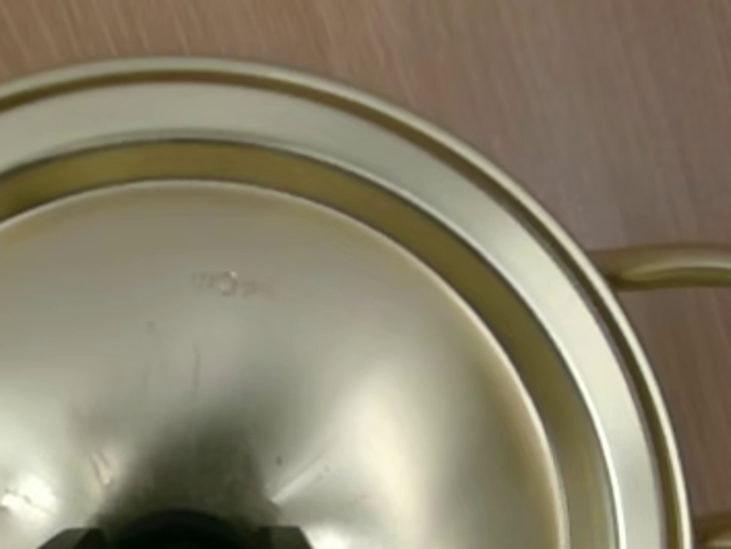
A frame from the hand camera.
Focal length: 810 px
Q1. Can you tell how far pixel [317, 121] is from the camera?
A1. 13.8 centimetres

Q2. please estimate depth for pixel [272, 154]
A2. 13.8 centimetres

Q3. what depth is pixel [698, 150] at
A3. 23.7 centimetres

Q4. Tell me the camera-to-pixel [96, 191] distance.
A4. 13.7 centimetres

